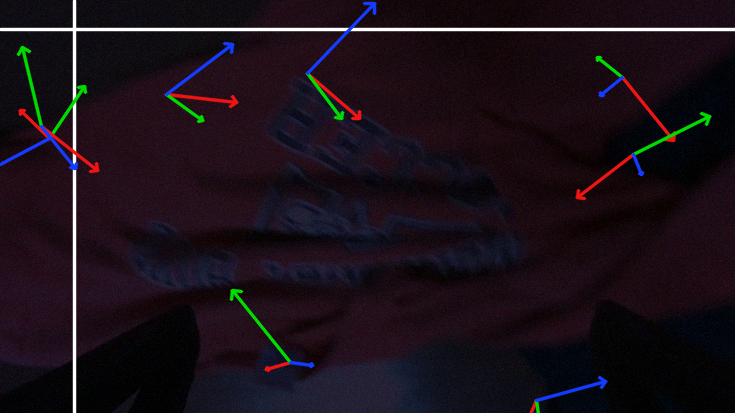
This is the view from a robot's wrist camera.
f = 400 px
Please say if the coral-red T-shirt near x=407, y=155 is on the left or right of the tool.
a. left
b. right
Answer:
b.
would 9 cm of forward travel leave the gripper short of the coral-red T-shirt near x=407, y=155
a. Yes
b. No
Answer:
a.
